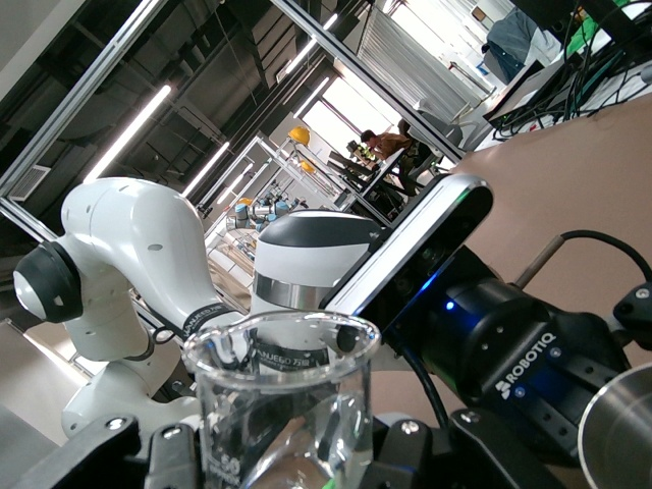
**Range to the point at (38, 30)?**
224.7 centimeters.

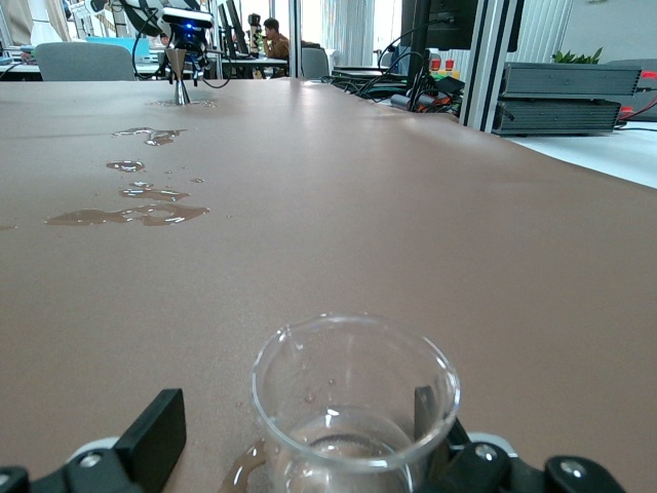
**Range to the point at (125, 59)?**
214.3 centimeters.

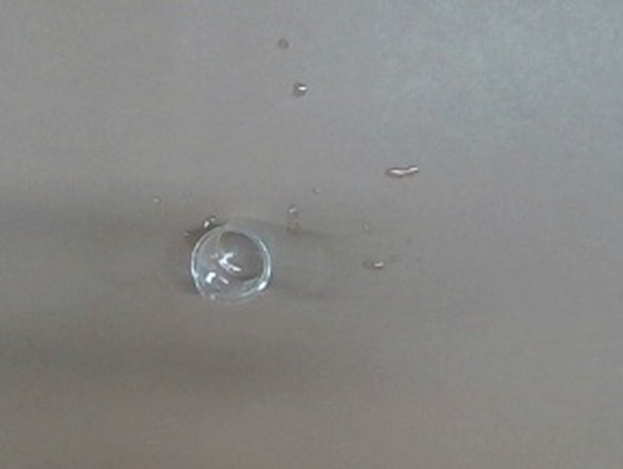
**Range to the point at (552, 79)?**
56.3 centimeters.

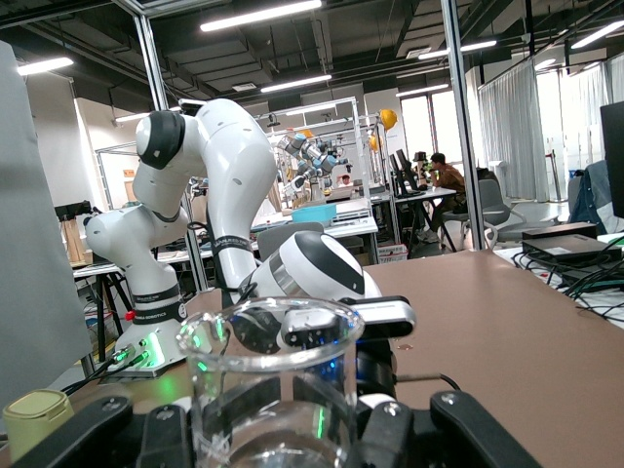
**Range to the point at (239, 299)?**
51.7 centimeters.

